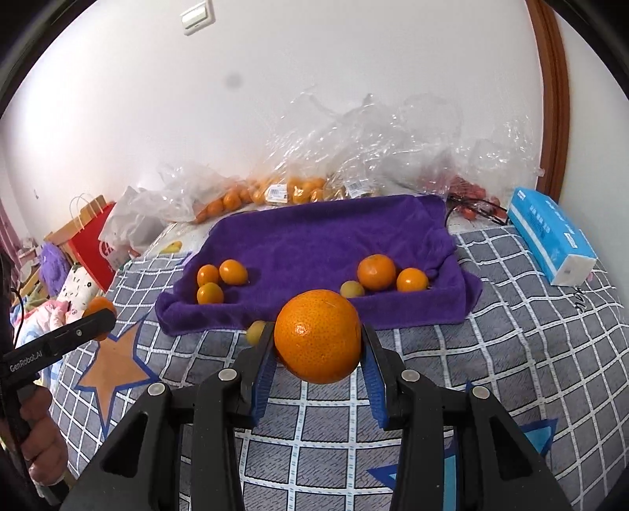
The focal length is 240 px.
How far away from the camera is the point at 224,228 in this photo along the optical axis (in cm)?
37.5

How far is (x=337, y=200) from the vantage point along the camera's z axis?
37.0 cm

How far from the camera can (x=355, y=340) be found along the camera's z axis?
0.095m

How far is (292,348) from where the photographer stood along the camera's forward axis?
0.091m

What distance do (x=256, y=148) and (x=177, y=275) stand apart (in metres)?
0.333

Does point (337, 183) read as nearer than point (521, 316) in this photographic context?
No

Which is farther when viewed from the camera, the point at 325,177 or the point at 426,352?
the point at 325,177

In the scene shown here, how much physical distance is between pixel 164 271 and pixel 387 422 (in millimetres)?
429

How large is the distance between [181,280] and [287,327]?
0.248 meters

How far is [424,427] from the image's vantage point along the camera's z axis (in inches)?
2.01

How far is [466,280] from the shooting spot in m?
0.236

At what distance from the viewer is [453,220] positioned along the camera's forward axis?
34.0 cm

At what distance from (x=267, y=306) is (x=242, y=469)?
0.503ft

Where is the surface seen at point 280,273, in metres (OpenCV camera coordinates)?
(-0.050, 0.008, 0.309)

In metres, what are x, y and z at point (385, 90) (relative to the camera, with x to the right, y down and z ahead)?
(0.131, -0.351, 0.374)

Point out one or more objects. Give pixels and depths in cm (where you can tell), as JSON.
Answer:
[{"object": "checked blanket", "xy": [511, 315], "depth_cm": 18.7}, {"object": "purple towel", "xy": [315, 240], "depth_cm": 35.2}, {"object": "blue tissue pack", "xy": [550, 240]}, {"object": "small yellowish fruit", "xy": [352, 290], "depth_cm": 24.3}]

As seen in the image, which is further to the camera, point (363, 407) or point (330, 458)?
point (363, 407)

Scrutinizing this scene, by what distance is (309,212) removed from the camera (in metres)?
0.379
